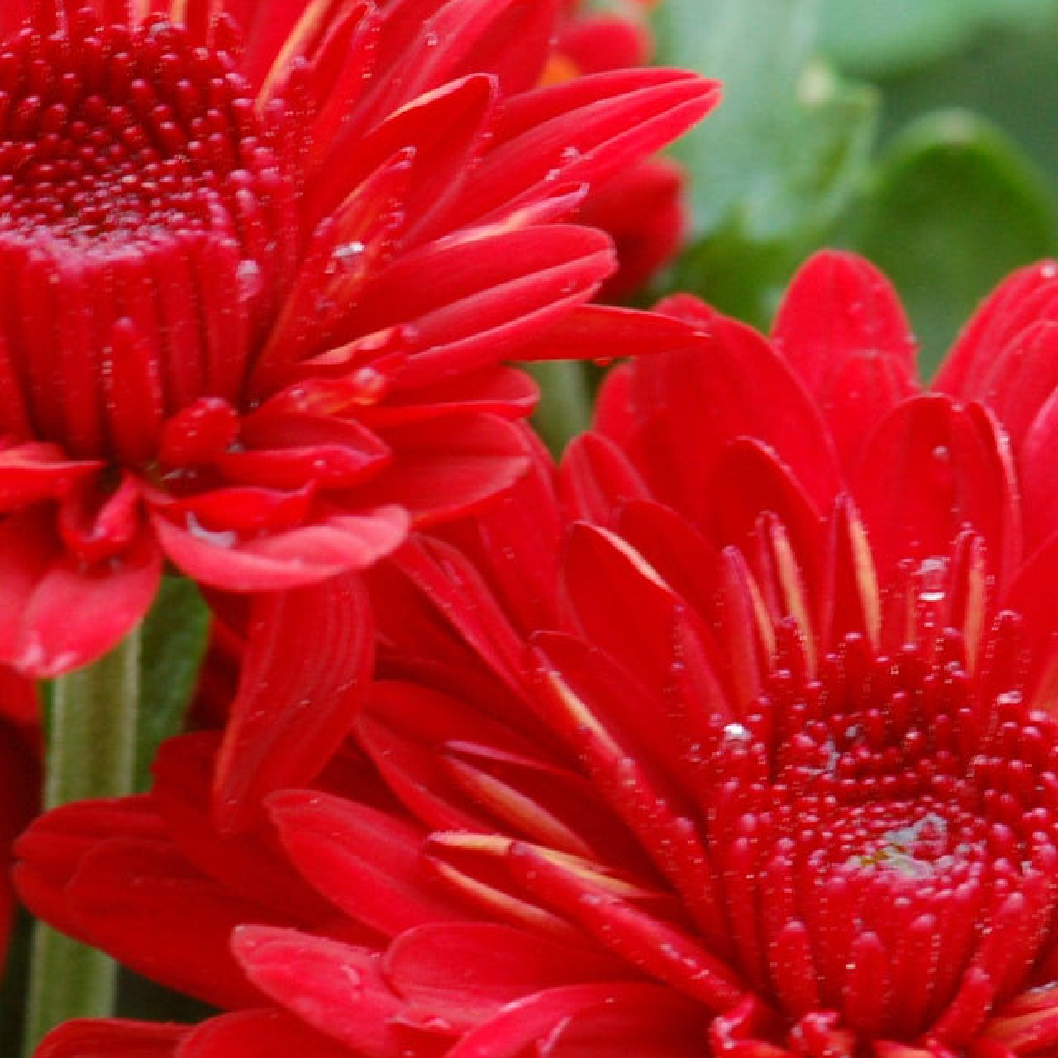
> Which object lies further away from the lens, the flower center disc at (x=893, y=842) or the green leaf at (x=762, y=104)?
The green leaf, by depth.
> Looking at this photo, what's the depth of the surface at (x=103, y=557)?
Estimated at 13.5 centimetres.
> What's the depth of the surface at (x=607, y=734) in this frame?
Looks like 14.7 centimetres.
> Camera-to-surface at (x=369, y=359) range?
13.9 centimetres from the camera.
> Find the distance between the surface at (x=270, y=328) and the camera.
Maybe 14.2 centimetres.
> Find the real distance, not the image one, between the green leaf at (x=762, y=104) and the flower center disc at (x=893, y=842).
I'd say 5.3 centimetres.
